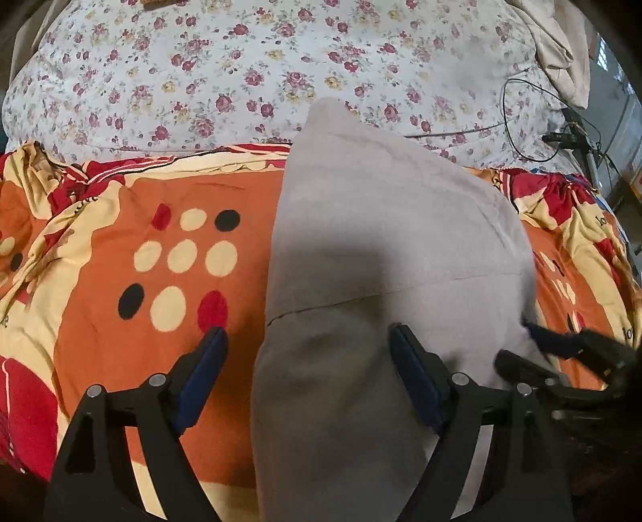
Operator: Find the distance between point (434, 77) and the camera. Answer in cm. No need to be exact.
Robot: about 31 cm
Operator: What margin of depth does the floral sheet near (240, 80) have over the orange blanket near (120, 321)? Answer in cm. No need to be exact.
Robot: about 14 cm
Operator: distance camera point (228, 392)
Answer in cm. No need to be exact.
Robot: about 13 cm
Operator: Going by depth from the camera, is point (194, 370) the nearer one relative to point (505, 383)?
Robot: yes
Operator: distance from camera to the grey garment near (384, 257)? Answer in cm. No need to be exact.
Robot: about 13 cm
